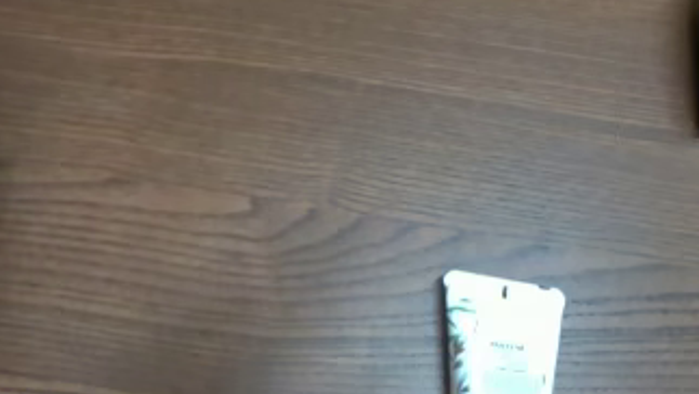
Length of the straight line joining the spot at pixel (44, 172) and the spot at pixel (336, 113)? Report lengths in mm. It comes to 182mm.
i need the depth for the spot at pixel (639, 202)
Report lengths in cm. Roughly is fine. That's 45cm.
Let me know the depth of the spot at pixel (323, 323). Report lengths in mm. Estimated at 422mm.
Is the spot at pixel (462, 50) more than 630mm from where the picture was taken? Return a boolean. False
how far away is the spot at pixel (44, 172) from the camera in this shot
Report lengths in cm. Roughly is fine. Maybe 44cm.
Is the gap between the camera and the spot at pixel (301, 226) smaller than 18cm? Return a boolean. False
